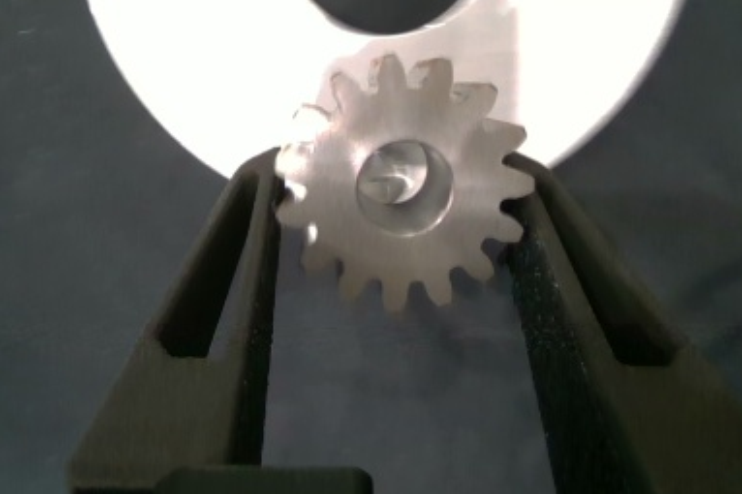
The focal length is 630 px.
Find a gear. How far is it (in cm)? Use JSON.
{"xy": [400, 179], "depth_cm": 11.1}
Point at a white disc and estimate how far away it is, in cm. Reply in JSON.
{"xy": [227, 47], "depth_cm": 14.8}
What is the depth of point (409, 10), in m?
0.15
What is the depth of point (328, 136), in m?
0.10
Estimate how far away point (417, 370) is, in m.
0.17
